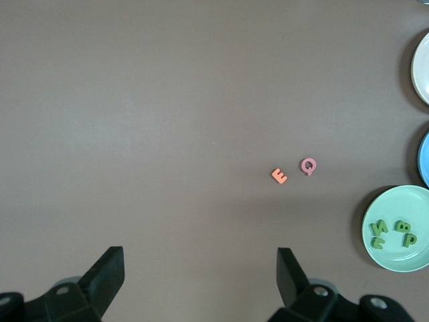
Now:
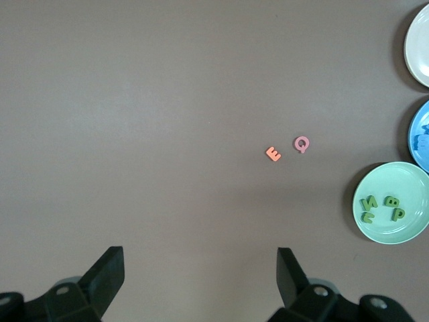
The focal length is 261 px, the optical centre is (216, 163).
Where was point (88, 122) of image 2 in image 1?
[89, 141]
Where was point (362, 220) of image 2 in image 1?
[372, 245]
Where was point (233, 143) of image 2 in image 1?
[238, 164]
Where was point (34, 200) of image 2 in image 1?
[29, 221]
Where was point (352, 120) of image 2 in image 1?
[360, 142]
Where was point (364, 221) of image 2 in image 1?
[375, 247]
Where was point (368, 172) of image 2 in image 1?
[378, 196]
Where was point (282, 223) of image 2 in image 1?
[288, 248]
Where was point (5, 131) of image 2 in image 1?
[2, 149]
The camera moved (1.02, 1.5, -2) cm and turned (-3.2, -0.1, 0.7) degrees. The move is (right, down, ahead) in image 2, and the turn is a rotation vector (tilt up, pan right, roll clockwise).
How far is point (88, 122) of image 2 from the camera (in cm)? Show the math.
In image 1: (89, 141)
Lens distortion: small
Corrected for the turn = (89, 141) rotated by (3.2, 0.1, -0.7) degrees = (88, 128)
Shift in y = 128 − 122 = 6 px, too small to triangulate
Depth by eye ≈ 58.4 cm
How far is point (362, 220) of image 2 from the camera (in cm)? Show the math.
In image 1: (372, 245)
Lens distortion: small
Corrected for the turn = (372, 245) rotated by (3.2, 0.1, -0.7) degrees = (371, 227)
Shift in x = 371 − 362 = 9 px, too small to triangulate
Depth by eye ≈ 62.3 cm
